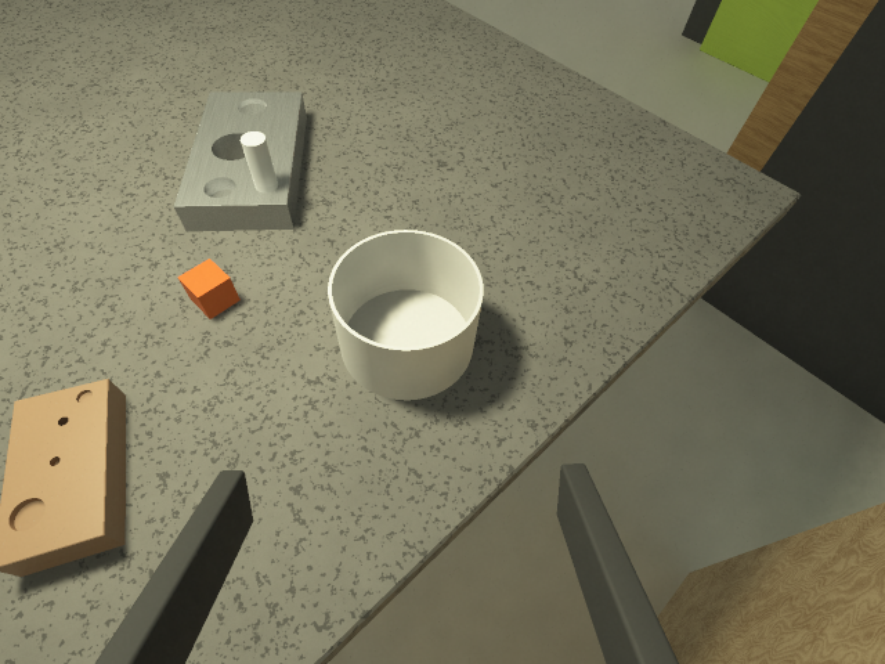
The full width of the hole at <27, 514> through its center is 1.9 cm.
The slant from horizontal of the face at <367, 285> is 90 degrees.
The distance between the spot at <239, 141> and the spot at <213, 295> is 19.5 cm.
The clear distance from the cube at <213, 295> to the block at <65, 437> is 8.0 cm.
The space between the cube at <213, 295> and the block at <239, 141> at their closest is 6.0 cm.
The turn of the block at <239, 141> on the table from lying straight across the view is 85 degrees.
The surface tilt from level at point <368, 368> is 90 degrees.
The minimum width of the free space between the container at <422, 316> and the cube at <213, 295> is 9.1 cm.
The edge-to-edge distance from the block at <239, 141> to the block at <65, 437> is 16.5 cm.
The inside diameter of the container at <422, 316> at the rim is 10.0 cm.
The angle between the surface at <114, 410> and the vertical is 1 degree.
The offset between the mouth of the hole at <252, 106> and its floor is 0.5 cm.
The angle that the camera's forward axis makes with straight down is 34 degrees.
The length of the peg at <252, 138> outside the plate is 4.8 cm.
